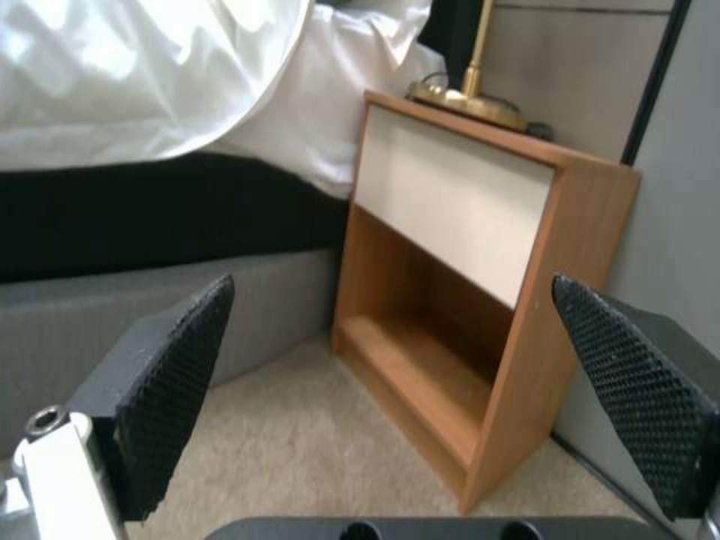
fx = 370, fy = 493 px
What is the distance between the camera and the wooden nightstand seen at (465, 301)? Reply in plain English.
The estimated depth of the wooden nightstand seen at (465, 301) from the camera is 91.4 cm.
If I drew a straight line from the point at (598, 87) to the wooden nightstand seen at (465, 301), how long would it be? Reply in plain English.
A string stretched from the point at (598, 87) to the wooden nightstand seen at (465, 301) would measure 43.7 cm.
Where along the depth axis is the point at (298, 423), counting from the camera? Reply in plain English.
The range from the camera to the point at (298, 423) is 67.2 cm.
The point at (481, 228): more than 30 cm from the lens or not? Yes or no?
yes
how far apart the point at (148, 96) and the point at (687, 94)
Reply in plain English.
Going straight from the point at (148, 96) to the point at (687, 94) covers 76.6 cm.
